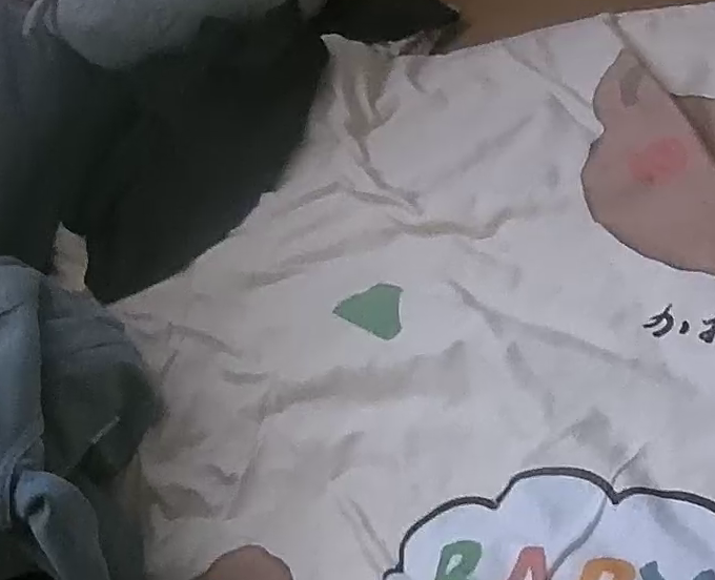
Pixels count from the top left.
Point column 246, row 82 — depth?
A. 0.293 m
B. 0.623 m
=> B
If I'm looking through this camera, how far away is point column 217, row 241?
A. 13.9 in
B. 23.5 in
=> B
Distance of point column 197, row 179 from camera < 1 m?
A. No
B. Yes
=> B
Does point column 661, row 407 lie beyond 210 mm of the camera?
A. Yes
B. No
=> A
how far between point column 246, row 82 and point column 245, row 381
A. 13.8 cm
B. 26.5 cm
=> B
